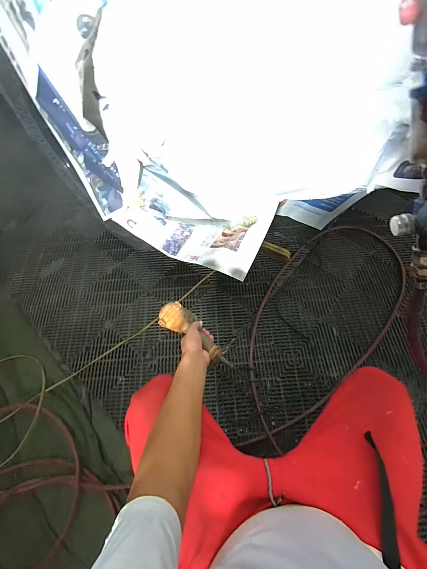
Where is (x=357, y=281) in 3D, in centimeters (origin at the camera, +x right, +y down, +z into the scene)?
(60.3, -1.4, 109.5)

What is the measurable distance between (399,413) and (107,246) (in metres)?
1.20

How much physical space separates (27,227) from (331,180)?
4.623 ft

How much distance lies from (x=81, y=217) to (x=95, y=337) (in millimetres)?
655

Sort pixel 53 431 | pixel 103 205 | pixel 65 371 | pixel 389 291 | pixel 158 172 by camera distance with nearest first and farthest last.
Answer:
pixel 158 172 → pixel 103 205 → pixel 53 431 → pixel 65 371 → pixel 389 291

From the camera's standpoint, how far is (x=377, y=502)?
457 millimetres

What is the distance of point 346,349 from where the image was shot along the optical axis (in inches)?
37.62

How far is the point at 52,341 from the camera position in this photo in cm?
101.7

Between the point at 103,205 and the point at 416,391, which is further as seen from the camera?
the point at 416,391

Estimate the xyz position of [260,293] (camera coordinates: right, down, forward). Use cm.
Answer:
(19.4, 3.9, 107.2)

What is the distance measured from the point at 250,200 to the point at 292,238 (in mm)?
486

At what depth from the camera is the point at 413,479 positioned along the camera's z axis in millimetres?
506

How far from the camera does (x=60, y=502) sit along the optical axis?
811mm

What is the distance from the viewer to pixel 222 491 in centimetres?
46.0

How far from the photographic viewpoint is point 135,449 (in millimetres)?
513

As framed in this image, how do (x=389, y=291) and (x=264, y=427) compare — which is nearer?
(x=264, y=427)

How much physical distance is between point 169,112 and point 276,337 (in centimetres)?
78.5

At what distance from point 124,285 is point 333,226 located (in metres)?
0.97

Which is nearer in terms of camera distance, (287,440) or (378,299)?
(287,440)

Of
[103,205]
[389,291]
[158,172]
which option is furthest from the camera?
[389,291]

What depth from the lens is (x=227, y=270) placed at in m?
0.91

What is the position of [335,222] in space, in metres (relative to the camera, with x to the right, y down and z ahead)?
(0.557, -0.284, 1.192)

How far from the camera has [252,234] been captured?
33.60 inches
